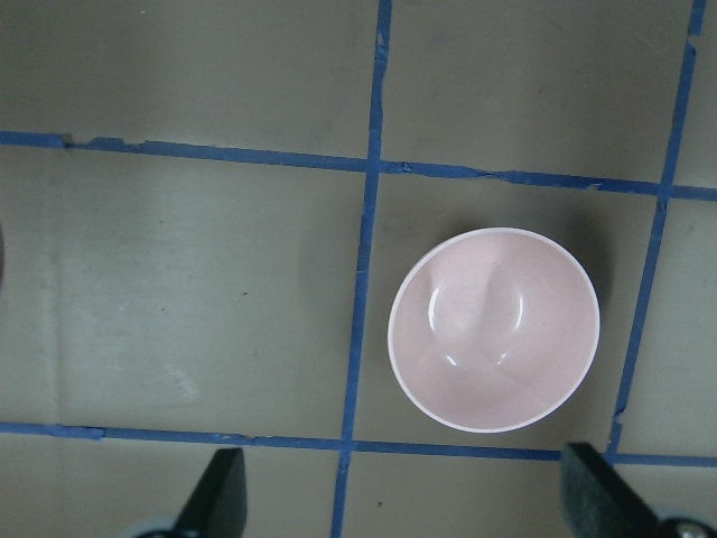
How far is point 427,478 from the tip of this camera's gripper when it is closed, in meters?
0.33

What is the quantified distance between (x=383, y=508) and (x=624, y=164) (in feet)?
1.16

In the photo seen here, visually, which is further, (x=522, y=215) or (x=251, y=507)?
(x=251, y=507)

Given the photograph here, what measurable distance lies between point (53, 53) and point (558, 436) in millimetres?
505

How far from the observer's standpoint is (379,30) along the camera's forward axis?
0.38 meters

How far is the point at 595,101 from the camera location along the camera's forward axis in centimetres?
39.4

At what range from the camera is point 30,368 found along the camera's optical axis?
1.379 ft

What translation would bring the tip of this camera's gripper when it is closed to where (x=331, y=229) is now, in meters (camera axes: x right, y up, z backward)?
(-0.038, 0.089, -0.247)

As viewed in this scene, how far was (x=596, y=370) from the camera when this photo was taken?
0.44 metres

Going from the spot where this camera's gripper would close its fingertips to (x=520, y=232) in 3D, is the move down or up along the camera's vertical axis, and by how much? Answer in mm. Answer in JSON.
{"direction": "up", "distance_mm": 82}

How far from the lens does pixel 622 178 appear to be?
16.05 inches

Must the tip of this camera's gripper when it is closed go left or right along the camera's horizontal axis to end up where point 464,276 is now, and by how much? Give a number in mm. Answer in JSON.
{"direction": "right", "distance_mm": 69}

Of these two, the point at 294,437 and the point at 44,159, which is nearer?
the point at 44,159

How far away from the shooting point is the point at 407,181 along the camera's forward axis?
0.40 meters

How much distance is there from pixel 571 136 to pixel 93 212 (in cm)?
37.3

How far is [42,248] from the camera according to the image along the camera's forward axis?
401 mm

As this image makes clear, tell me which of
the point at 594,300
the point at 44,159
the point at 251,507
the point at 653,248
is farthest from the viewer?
the point at 251,507

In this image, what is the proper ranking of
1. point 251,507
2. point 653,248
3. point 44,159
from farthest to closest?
1. point 251,507
2. point 653,248
3. point 44,159

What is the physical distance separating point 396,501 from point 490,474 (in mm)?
87

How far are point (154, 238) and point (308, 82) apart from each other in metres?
0.17

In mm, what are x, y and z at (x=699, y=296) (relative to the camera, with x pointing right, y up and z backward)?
(279, -26, -431)

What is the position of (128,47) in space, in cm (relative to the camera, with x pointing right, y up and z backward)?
(-17.2, 15.8, -37.4)

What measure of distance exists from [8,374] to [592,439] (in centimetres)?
49.7

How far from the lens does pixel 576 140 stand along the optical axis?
1.312 ft

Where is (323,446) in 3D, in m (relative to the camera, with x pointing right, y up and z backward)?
(-0.036, -0.156, -0.445)

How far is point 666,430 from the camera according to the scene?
0.46 metres

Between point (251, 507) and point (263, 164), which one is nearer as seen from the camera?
point (263, 164)
